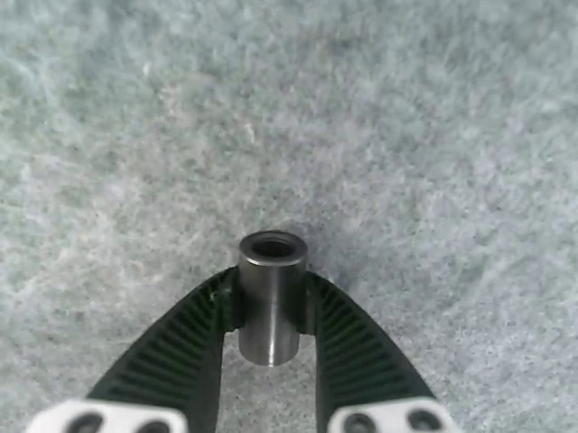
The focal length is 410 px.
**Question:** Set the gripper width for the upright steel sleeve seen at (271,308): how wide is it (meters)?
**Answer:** About 0.016 meters across.

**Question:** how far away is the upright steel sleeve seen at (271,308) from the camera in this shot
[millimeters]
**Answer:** It's 109 millimeters away.

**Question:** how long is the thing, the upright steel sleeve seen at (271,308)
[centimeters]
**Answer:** I'd say 3.9 centimeters.

